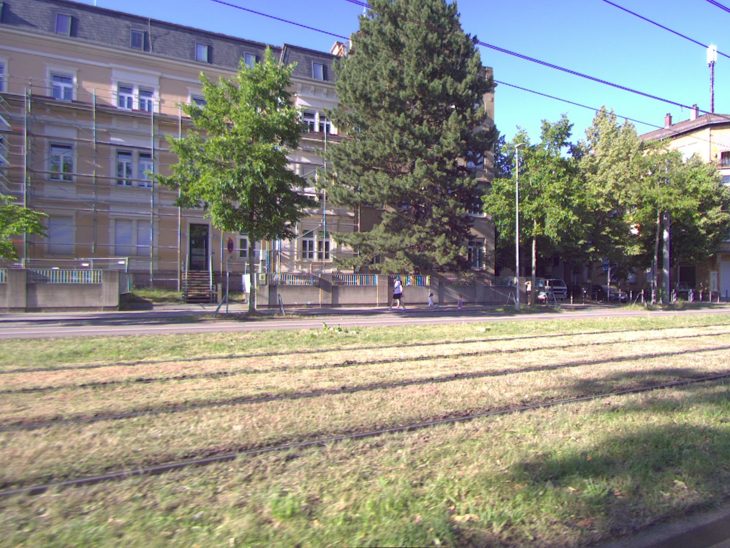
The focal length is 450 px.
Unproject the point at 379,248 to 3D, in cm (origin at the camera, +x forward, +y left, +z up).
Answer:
(3124, -106, 168)

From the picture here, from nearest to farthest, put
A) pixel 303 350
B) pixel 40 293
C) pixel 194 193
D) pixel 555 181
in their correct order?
pixel 303 350
pixel 194 193
pixel 40 293
pixel 555 181

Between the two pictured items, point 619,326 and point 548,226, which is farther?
point 548,226

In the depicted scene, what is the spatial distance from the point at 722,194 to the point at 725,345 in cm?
3526

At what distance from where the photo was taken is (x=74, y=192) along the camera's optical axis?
29.0m

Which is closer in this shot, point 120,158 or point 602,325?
point 602,325

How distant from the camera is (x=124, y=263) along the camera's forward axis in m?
29.9

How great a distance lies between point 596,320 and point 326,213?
22.6m

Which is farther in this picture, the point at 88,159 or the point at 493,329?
the point at 88,159

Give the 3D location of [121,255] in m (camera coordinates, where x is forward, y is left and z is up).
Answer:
(29.86, 15.45, 1.15)

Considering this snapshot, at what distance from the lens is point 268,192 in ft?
60.2

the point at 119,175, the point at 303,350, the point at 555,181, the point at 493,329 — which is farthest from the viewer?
the point at 119,175

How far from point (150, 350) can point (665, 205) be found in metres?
32.3

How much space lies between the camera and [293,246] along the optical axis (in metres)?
32.6

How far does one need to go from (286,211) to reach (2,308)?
43.0 ft

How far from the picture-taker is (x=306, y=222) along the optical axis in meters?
33.1

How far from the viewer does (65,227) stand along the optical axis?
29.0m

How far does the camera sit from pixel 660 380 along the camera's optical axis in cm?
573

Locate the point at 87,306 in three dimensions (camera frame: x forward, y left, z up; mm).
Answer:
(21407, 12586, -1403)

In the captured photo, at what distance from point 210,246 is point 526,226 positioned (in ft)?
68.5

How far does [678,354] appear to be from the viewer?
295 inches

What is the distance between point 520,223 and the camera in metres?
25.2

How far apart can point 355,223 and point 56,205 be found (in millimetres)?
18815
